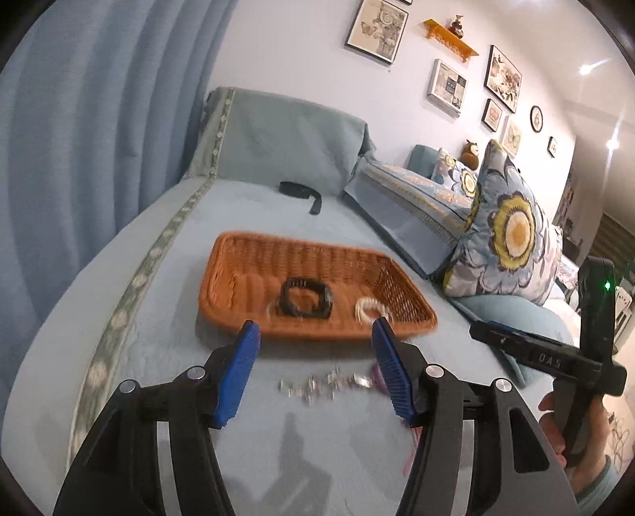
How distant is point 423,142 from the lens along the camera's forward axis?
1.368m

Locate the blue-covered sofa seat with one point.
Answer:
[96,309]

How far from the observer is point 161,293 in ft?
0.948

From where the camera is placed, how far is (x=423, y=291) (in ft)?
1.745

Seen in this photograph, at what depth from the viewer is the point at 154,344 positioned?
0.717 ft

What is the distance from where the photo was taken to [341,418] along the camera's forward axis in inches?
8.18

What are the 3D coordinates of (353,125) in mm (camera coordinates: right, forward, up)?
(181, 1119, 671)

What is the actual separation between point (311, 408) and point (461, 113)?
1885 mm

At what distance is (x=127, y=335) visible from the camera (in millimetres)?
212

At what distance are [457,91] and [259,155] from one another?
138.1 centimetres

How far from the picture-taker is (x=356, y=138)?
1146 mm

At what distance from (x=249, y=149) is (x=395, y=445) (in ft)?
3.718

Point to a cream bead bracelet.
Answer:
(371, 308)

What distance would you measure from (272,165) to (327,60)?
0.694 m

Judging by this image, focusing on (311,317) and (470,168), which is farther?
(470,168)

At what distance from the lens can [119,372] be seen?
0.169 m

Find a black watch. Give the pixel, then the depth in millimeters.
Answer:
(305, 299), 343 millimeters

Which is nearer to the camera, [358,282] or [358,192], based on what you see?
[358,282]

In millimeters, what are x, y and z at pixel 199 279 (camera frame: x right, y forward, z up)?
(-177, 342, -31)

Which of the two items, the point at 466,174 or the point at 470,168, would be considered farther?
the point at 470,168
